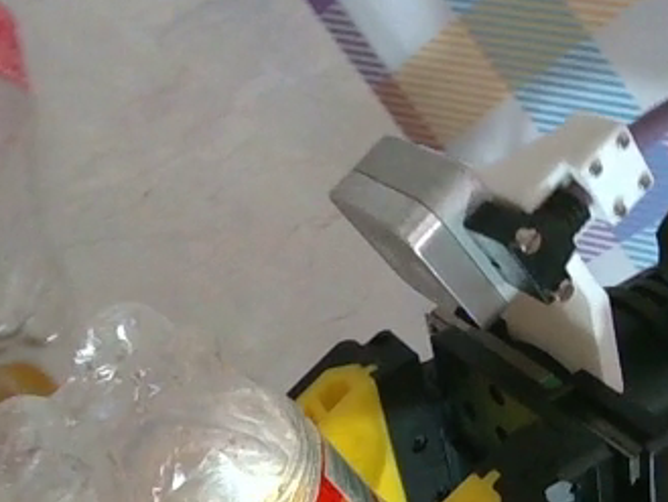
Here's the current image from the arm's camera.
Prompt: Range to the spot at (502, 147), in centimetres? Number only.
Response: 76.6

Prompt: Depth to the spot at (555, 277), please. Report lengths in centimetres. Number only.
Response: 18.0

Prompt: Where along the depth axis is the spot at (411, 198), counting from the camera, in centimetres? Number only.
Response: 18.3

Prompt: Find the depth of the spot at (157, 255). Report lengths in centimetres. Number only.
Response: 45.1

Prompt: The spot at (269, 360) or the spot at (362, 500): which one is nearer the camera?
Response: spot at (362, 500)

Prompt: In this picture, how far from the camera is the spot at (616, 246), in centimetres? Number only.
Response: 74.9

